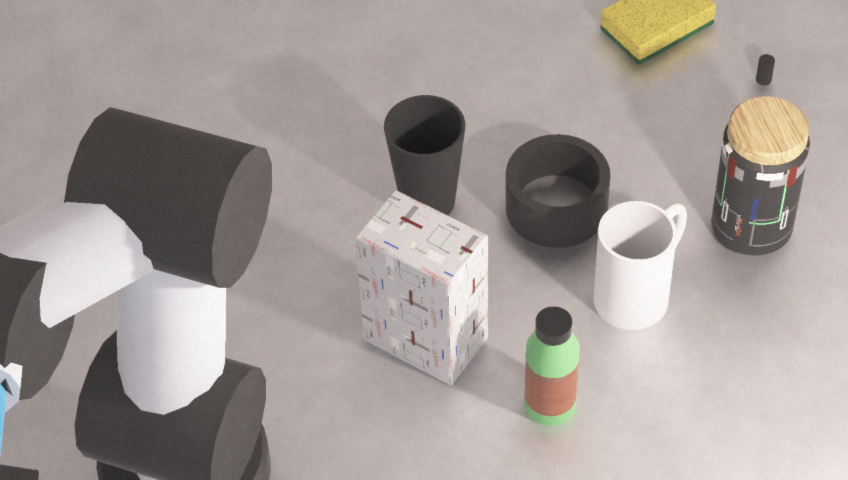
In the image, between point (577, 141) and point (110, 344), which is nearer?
point (110, 344)

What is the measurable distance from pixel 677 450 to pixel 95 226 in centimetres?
54.4

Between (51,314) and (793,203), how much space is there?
675 mm

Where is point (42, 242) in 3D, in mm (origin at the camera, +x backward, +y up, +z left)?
(-1379, -2, 271)

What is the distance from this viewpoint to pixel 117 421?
1.510 metres

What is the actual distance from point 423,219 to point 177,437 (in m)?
0.274

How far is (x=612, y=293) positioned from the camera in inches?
65.96

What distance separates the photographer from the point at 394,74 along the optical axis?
6.233 feet

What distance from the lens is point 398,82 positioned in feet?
6.212

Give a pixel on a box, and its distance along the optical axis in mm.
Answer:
[423,286], 1583 mm

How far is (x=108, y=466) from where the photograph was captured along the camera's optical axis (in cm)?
159.4

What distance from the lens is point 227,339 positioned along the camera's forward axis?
1712 millimetres

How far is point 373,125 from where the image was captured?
6.103 ft

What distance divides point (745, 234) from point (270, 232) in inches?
16.95

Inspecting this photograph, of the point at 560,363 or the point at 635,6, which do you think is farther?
the point at 635,6

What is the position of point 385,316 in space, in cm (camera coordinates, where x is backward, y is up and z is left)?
(-165.5, -6.5, 3.3)

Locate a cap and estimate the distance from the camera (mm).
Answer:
(765, 69), 1860 mm

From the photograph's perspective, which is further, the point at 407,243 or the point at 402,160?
the point at 402,160

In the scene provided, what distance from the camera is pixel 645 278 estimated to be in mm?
1648
